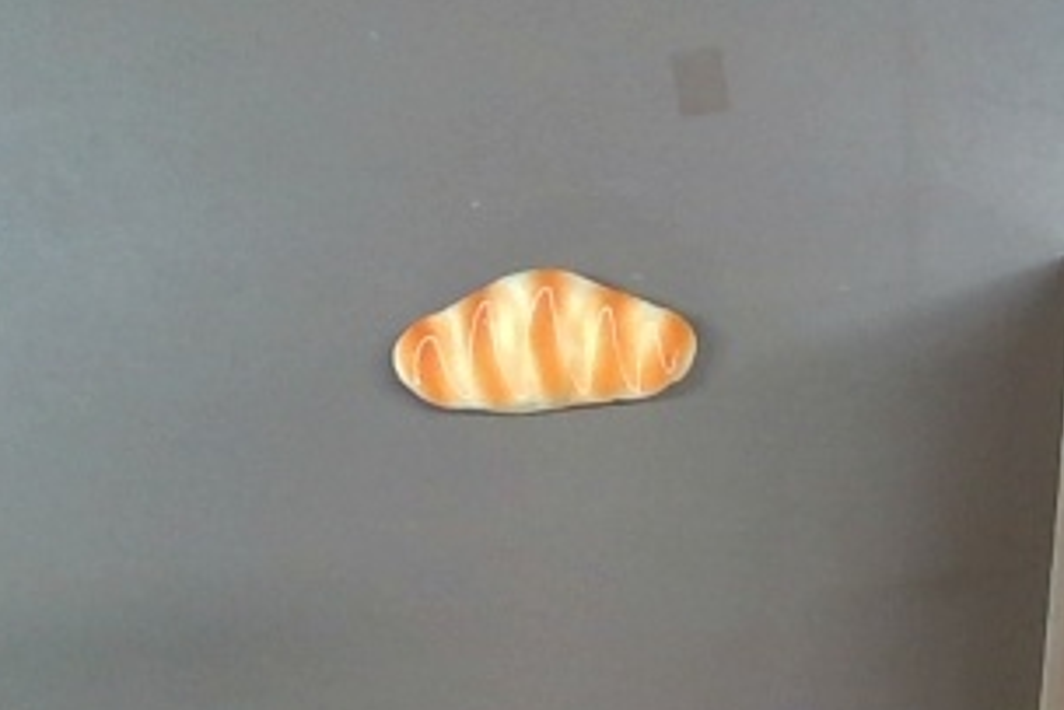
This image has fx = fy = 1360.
### Say the depth of the small orange bread roll at pixel 547,341. (Unit: centimeters)
60 centimeters

### the small orange bread roll at pixel 547,341 how wide
(Unit: centimeters)
6 centimeters

### How far does the brown table at pixel 92,110 sit from the small orange bread roll at pixel 547,341? (Unit: centimeters)
24 centimeters

### What's the overall length of the small orange bread roll at pixel 547,341? (Unit: centimeters)
14 centimeters

